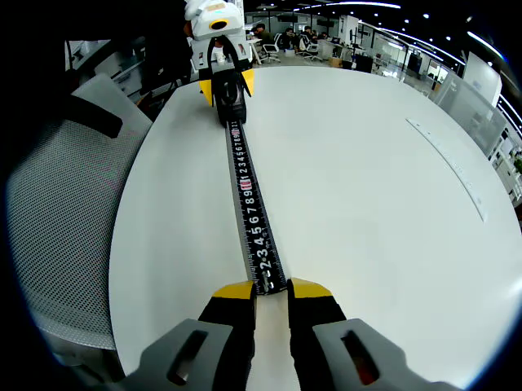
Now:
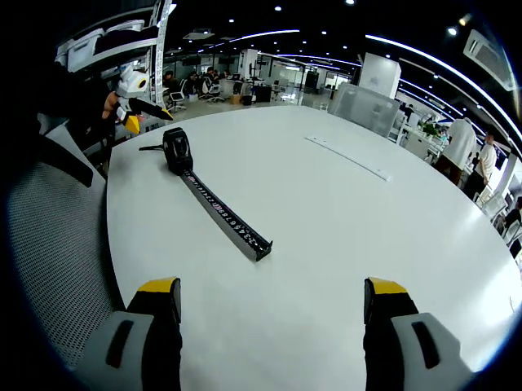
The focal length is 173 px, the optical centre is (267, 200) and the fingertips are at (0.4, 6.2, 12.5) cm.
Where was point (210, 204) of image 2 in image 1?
[238, 175]
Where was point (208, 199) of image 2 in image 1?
[239, 167]
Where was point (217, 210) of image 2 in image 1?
[240, 186]
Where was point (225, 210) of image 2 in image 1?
[253, 188]
